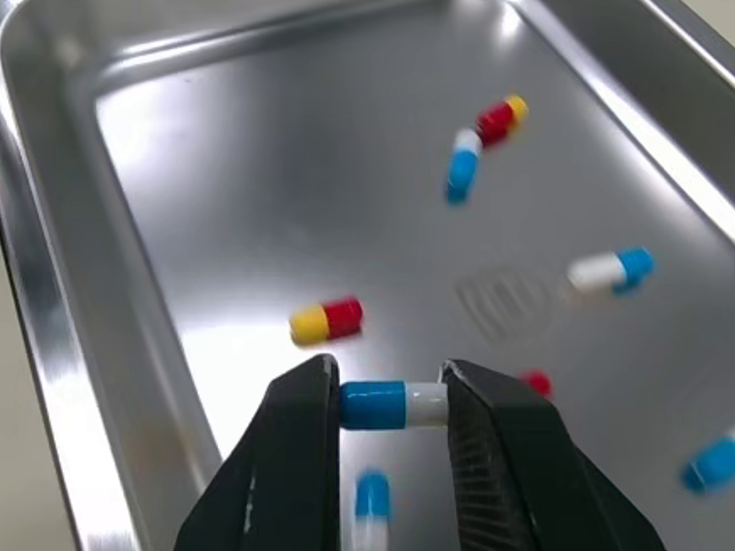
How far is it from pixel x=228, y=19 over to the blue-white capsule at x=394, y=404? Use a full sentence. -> As the crow flies, pixel x=228, y=19 to the blue-white capsule at x=394, y=404 is 18.0cm.
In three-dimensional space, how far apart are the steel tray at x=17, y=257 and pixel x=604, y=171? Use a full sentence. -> distance from the steel tray at x=17, y=257 to pixel x=604, y=171 is roughly 17.3cm
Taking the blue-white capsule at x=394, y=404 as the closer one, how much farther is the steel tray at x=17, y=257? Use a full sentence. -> In this image, the steel tray at x=17, y=257 is behind the blue-white capsule at x=394, y=404 by roughly 4.7cm.
